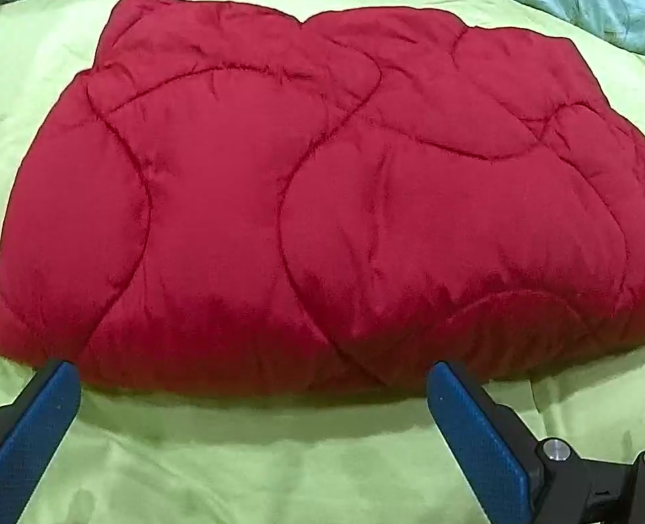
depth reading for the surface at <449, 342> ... 7.0 in.
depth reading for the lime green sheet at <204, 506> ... 7.2 in.
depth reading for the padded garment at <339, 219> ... 7.0 in.
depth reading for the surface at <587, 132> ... 9.7 in.
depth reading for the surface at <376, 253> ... 6.9 in.
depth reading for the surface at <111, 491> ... 6.2 in.
